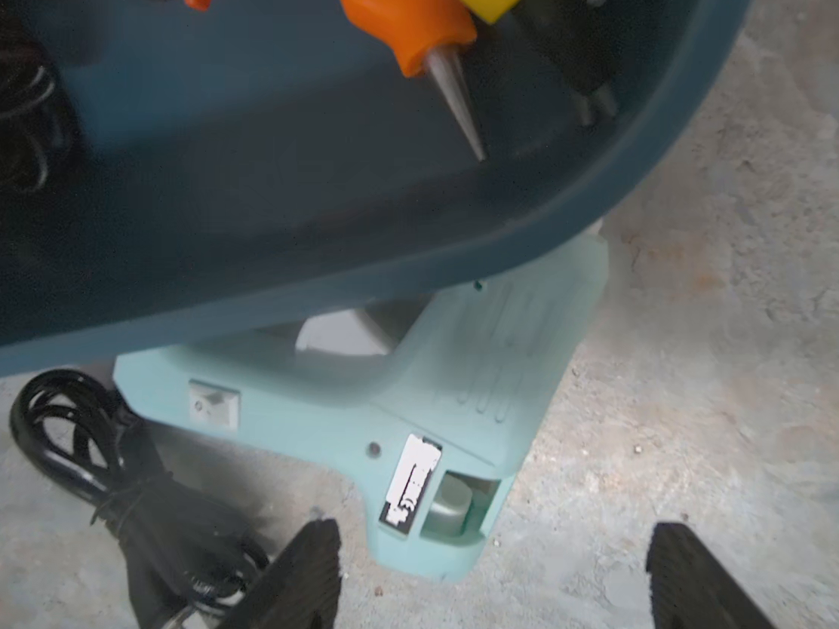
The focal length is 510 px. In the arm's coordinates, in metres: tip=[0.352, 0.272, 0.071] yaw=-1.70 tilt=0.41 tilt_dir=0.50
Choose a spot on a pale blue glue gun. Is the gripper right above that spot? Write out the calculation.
Pale blue glue gun: at (417, 418)
Going straight down, the gripper lands at: (528, 451)
Gap right in the image ≈ -0.029 m
Gap up in the image ≈ 0.005 m
Image right, in the arm's axes = (cos(yaw), sin(yaw)) = (cos(-1.70), sin(-1.70)) = (-0.129, -0.992)
Image up, in the arm's axes = (-sin(yaw), cos(yaw)) = (0.992, -0.129)
Move = gap right × image right + gap up × image up = -0.029 × (-0.129, -0.992) + 0.005 × (0.992, -0.129) = (0.009, 0.028) m
Goal = tip + move = (0.352, 0.272) + (0.009, 0.028) = (0.361, 0.300) m
Distance to move = √(0.009² + 0.028²) = 0.029 m
Lined up (within 0.02 m)? 0.029 ≥ 0.02, so no
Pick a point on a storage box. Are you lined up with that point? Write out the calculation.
Storage box: at (182, 323)
Going straight down, the gripper lands at: (528, 451)
Gap right in the image ≈ -0.055 m
Gap up in the image ≈ 0.039 m
Image right, in the arm's axes = (cos(yaw), sin(yaw)) = (cos(-1.70), sin(-1.70)) = (-0.129, -0.992)
Image up, in the arm's axes = (-sin(yaw), cos(yaw)) = (0.992, -0.129)
Move = gap right × image right + gap up × image up = -0.055 × (-0.129, -0.992) + 0.039 × (0.992, -0.129) = (0.046, 0.050) m
Goal = tip + move = (0.352, 0.272) + (0.046, 0.050) = (0.398, 0.322) m
Distance to move = √(0.046² + 0.050²) = 0.068 m
Lined up (within 0.02 m)? 0.068 ≥ 0.02, so no
